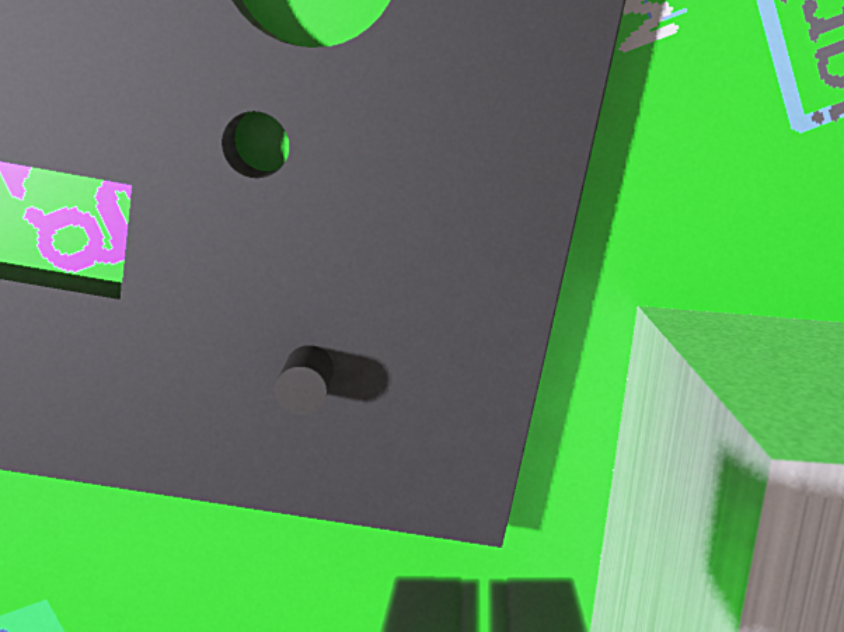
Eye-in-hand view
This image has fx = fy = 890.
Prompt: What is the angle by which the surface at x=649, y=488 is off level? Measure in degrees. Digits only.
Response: 90

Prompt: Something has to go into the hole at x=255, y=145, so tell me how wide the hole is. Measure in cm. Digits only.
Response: 1.3

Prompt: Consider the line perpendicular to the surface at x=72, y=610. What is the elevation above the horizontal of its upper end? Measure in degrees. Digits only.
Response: 90

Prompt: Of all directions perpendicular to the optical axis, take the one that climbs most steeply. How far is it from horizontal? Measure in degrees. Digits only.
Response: 16

